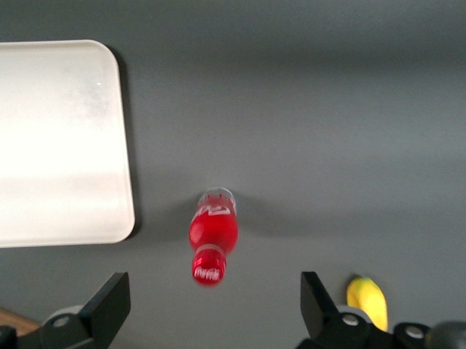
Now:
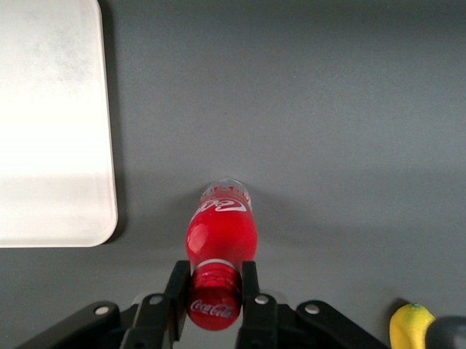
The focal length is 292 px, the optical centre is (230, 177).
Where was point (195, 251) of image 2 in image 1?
[195, 241]
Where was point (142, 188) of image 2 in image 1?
[153, 196]
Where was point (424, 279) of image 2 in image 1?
[371, 258]
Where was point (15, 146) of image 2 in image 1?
[54, 167]
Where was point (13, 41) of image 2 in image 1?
[52, 89]
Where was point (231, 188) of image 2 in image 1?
[220, 195]
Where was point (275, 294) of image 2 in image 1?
[258, 273]
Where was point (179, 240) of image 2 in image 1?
[183, 235]
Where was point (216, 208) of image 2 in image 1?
[209, 213]
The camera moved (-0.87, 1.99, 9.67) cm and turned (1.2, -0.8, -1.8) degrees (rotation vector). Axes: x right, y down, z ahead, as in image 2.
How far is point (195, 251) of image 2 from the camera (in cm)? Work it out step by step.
Same point in image 1: (195, 241)
Lens distortion: small
With the camera's turn undone = (195, 241) rotated by (-1.2, 0.8, 1.8) degrees = (197, 246)
Shift in y = 246 − 251 = -5 px, too small to triangulate
Depth ≈ 17.4 cm
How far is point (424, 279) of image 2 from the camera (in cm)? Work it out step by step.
Same point in image 1: (371, 258)
Lens distortion: small
With the camera's turn undone = (371, 258) rotated by (-1.2, 0.8, 1.8) degrees = (374, 270)
Shift in x = 374 − 424 = -50 px
Pixels from centre = 374 − 230 = 144 px
Depth = (focal length × move right − pixels from centre × move ahead) / shift = (292 × (-0.87) − 144 × 9.67) / (-50) = (-254.04 − 1392.48) / (-50) = -1646.52 / (-50) = 32.9 cm
